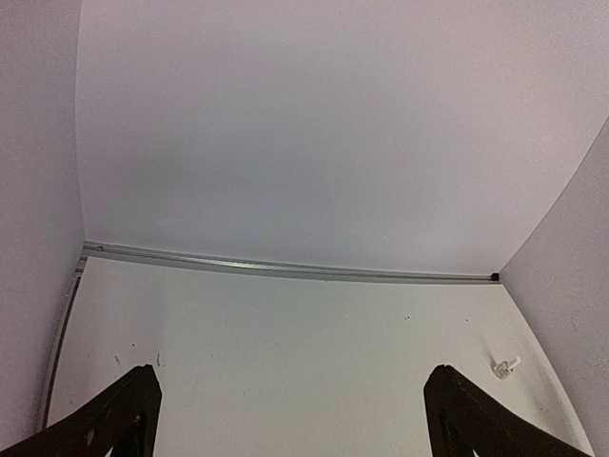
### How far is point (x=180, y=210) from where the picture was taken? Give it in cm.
About 54.8 centimetres.

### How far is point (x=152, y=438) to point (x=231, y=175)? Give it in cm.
About 46.6 centimetres.

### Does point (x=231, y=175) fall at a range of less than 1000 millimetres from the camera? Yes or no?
Yes.

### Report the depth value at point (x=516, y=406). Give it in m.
About 0.518 metres.

